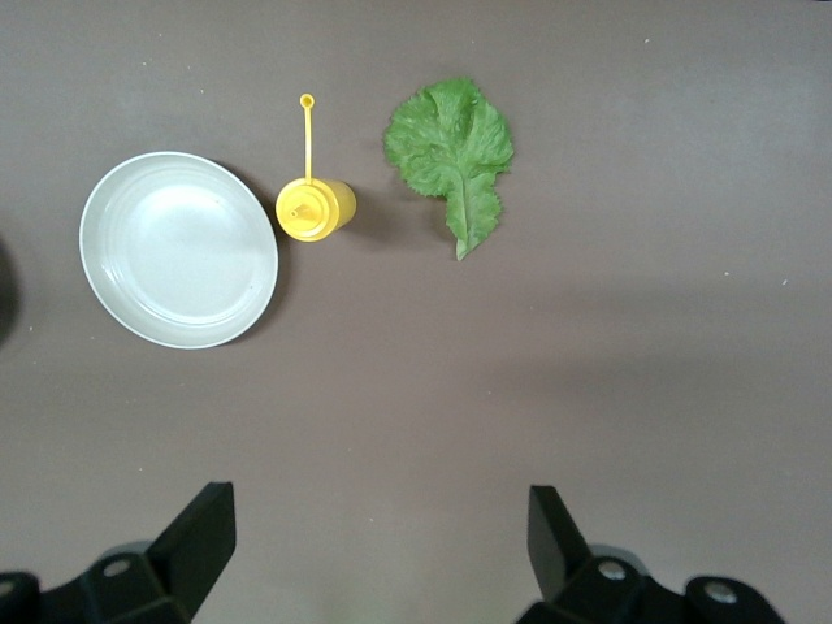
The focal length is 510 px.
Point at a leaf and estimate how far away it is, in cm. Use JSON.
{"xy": [446, 137], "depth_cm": 48.6}
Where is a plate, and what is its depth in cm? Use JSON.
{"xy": [177, 237], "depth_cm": 51.5}
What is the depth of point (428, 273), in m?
0.532
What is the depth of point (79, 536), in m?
0.608
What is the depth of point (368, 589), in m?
0.628
